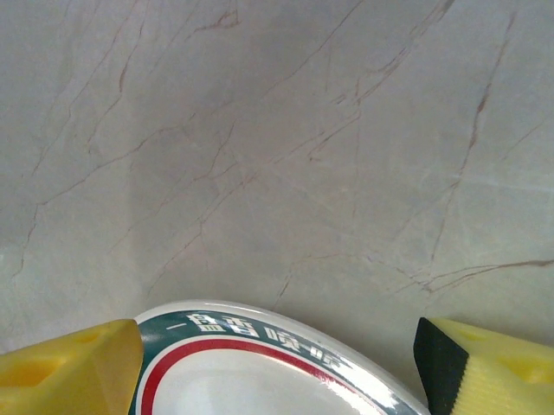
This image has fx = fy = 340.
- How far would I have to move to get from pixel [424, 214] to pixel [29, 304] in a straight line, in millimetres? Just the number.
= 229
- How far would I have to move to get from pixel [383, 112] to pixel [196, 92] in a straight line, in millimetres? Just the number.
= 63
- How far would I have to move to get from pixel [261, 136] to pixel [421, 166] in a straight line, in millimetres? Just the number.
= 49
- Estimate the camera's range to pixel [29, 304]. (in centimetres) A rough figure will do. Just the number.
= 21
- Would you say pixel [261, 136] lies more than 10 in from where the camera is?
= No
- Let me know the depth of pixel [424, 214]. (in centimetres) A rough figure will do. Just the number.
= 9
